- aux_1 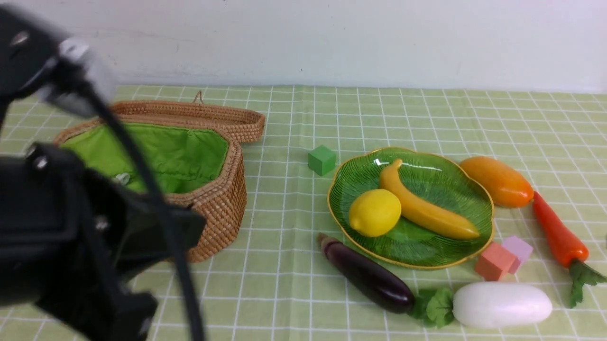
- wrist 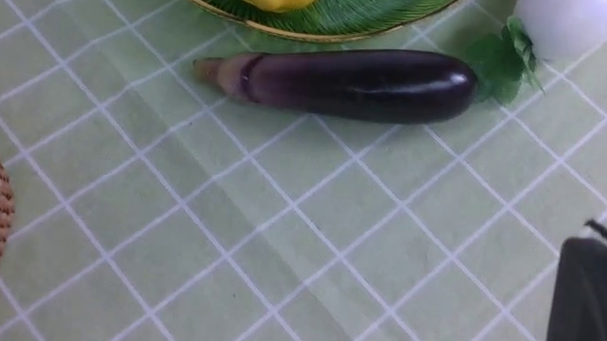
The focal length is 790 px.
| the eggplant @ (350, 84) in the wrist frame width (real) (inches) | 1.5 |
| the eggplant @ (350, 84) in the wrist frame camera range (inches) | 17.2 |
